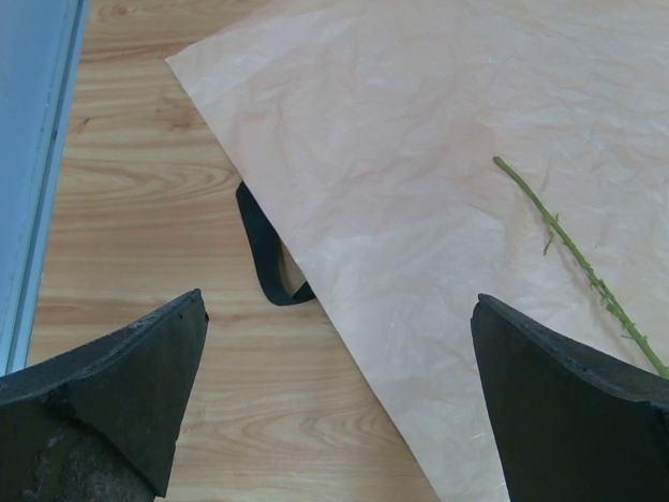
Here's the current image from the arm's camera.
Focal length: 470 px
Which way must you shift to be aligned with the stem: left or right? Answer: right
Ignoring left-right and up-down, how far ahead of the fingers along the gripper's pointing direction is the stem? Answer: about 0.117 metres
